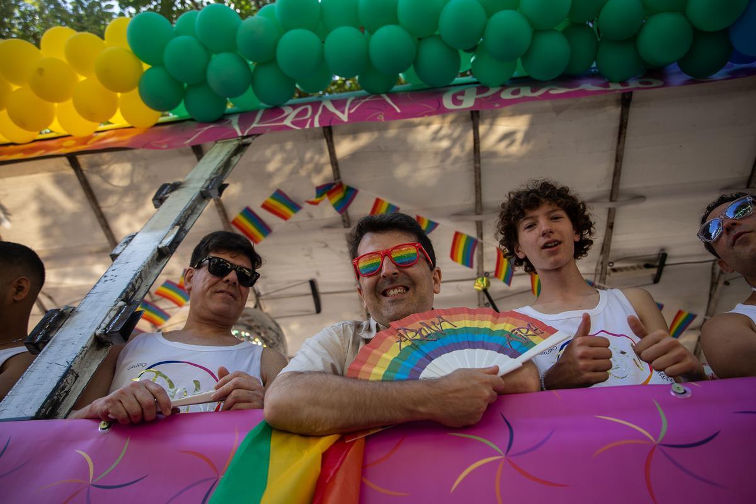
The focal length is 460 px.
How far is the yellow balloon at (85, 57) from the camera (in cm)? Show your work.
Endpoints: (94, 34), (78, 74)
Actual size ≈ 30.2 cm
Apparent size = √((94 − 78)² + (74 − 34)²) = 43 px
Distance from the camera = focal length × actual size / apparent size = 460 × 30.2 / 43 = 323.1 cm
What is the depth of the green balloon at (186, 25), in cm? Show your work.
Endpoints: (196, 10), (196, 37)
Actual size ≈ 19.2 cm
Apparent size = 37 − 10 = 27 px
Distance from the camera = focal length × actual size / apparent size = 460 × 19.2 / 27 = 327.1 cm
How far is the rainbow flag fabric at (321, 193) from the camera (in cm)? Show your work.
Endpoints: (332, 181), (312, 205)
Actual size ≈ 26.4 cm
Apparent size = √((332 − 312)² + (205 − 181)²) = 31 px
Distance from the camera = focal length × actual size / apparent size = 460 × 26.4 / 31 = 391.7 cm
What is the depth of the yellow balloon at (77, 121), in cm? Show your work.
Endpoints: (55, 105), (90, 135)
Actual size ≈ 35.3 cm
Apparent size = √((90 − 55)² + (135 − 105)²) = 46 px
Distance from the camera = focal length × actual size / apparent size = 460 × 35.3 / 46 = 353.0 cm
